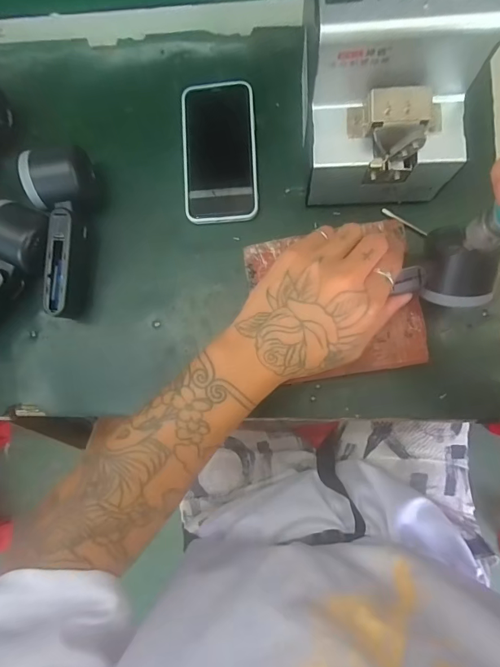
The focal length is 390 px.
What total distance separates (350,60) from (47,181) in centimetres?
28.2

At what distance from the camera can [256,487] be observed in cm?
52.4

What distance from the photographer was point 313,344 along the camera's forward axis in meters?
0.28

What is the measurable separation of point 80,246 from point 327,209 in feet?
0.84

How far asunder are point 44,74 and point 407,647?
60.7 cm

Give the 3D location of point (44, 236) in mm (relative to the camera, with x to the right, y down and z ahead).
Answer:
(-196, -92, 373)

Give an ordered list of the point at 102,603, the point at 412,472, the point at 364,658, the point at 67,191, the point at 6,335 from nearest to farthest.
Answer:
the point at 364,658, the point at 102,603, the point at 67,191, the point at 6,335, the point at 412,472

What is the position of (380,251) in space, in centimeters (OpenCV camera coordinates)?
(9.5, -6.0, 28.5)

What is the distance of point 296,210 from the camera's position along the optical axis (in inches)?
15.77

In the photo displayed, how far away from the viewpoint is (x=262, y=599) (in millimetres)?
270

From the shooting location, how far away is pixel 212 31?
416 mm

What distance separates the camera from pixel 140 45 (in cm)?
42.2

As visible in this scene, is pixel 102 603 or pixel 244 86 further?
pixel 244 86

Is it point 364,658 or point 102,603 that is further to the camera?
point 102,603

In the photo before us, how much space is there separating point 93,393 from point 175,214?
0.669 ft

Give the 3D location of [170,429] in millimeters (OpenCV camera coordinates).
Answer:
(-56, 68, 280)

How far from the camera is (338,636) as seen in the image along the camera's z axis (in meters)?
0.25

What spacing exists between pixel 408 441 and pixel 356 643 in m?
0.31

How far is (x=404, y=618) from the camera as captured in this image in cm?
27.8

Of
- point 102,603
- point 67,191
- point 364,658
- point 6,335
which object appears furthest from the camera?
point 6,335

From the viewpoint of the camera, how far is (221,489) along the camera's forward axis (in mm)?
518

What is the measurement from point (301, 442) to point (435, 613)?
321mm

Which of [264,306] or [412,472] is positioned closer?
[264,306]
